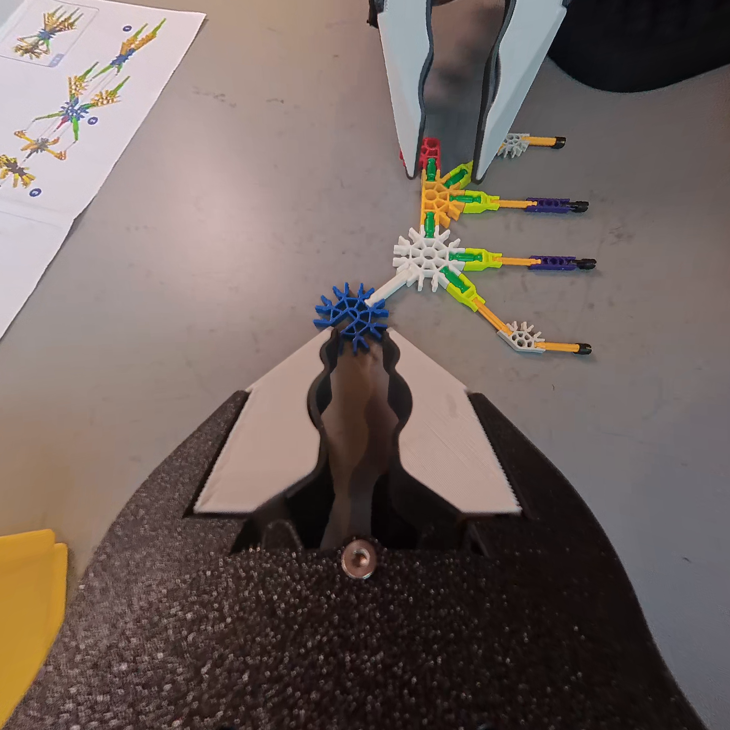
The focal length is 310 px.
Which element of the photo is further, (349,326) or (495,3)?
(495,3)

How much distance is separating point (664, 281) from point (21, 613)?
298mm

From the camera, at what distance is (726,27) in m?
0.186

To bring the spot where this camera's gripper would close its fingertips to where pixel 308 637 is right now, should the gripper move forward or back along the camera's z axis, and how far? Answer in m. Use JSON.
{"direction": "back", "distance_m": 0.109}

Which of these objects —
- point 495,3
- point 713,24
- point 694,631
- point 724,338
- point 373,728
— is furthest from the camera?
point 495,3

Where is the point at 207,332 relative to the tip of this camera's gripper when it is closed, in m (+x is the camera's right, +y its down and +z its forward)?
(-0.082, -0.002, 0.007)

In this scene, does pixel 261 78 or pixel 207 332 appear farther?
pixel 261 78

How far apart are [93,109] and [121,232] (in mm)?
105

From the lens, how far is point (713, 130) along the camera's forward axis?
185mm

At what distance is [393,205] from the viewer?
178 mm

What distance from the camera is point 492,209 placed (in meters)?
0.172

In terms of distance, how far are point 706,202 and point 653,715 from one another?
24.6cm

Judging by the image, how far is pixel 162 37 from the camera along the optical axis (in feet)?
0.730

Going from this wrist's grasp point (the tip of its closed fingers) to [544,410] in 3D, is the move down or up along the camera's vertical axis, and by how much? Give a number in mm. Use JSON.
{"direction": "down", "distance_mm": 36}

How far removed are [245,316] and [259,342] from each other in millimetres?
17

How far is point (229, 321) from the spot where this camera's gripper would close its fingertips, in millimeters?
72

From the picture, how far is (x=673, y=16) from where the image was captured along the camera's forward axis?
18.5 cm

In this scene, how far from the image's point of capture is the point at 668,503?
0.131 m

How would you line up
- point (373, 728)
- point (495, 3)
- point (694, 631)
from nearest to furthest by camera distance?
point (373, 728) → point (694, 631) → point (495, 3)

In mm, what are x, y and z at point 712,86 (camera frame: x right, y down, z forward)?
(221, -177, 195)

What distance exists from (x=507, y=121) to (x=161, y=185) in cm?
19.7

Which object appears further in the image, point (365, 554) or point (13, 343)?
point (13, 343)

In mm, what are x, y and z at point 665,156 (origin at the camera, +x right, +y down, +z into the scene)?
(178, -124, 181)

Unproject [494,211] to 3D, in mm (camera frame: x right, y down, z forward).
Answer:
(74, -87, 175)

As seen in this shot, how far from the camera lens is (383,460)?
14.0 cm

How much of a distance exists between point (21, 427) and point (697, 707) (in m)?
0.306

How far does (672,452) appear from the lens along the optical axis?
0.449 ft
